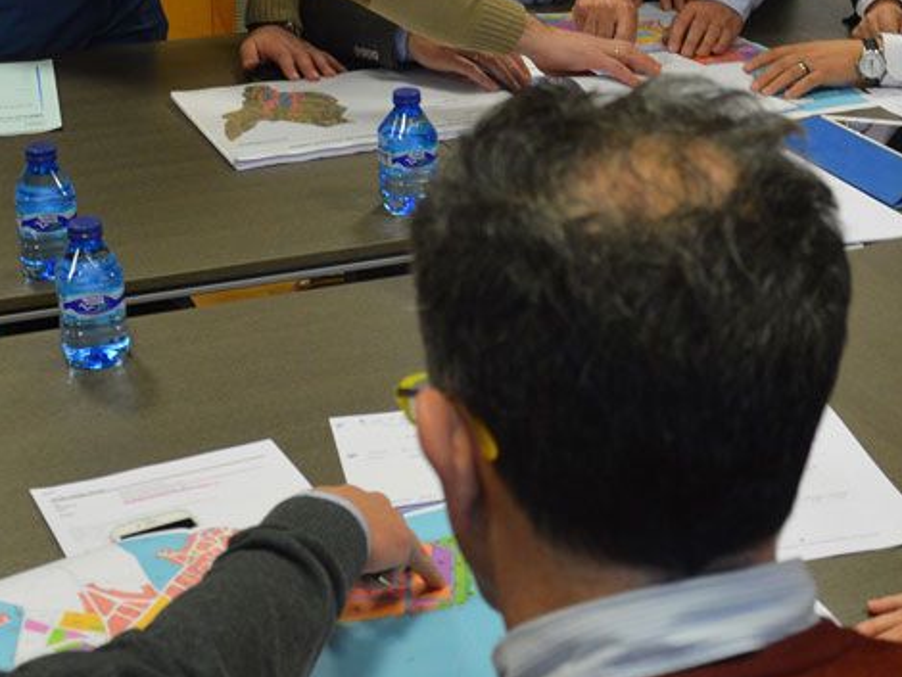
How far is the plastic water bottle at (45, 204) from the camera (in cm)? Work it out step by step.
Endpoints: (45, 140), (45, 284)
Actual size ~ 17.4 cm
Apparent size = 284 - 140 = 144 px
Focal length ~ 1730 px
Depth = focal length * actual size / apparent size = 1730 * 17.4 / 144 = 209.0 cm
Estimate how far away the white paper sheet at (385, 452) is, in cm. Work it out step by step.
Endpoints: (329, 419), (442, 502)
Actual size ~ 13.7 cm
Apparent size = sqrt((442 - 329)**2 + (502 - 419)**2) = 140 px
Depth = focal length * actual size / apparent size = 1730 * 13.7 / 140 = 169.3 cm
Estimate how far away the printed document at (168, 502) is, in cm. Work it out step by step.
Endpoints: (47, 528), (303, 474)
Actual size ~ 24.5 cm
Apparent size = sqrt((303 - 47)**2 + (528 - 474)**2) = 262 px
Depth = focal length * actual size / apparent size = 1730 * 24.5 / 262 = 161.8 cm
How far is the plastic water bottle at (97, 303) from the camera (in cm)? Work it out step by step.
Endpoints: (83, 215), (99, 371)
Actual size ~ 17.1 cm
Apparent size = sqrt((99 - 83)**2 + (371 - 215)**2) = 157 px
Depth = focal length * actual size / apparent size = 1730 * 17.1 / 157 = 188.4 cm
